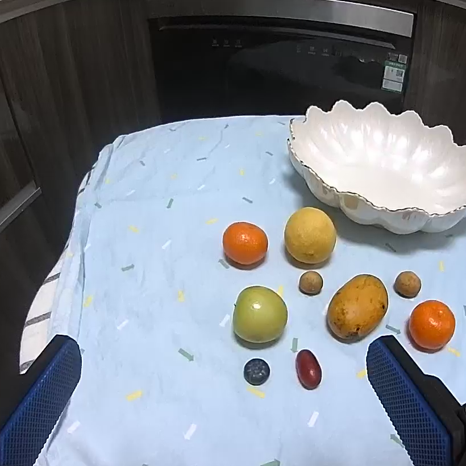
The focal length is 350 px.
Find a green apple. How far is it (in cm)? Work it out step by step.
Position in the image: (261, 312)
Edge pixels: (255, 342), (265, 287)
Span in pixels = sqrt((265 - 255)^2 + (342 - 287)^2) = 56 px
True span: about 4.6 cm
Depth = focal length * true span / span in pixels = 350 * 4.6 / 56 = 28.7 cm
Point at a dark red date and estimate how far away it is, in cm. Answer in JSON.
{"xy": [308, 366], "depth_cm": 26.1}
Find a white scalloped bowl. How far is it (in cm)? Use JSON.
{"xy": [399, 174], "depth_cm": 46.8}
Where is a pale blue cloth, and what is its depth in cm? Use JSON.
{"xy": [163, 450], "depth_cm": 22.7}
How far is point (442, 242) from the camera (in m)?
0.367
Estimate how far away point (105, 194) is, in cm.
45.7
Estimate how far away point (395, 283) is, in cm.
32.4
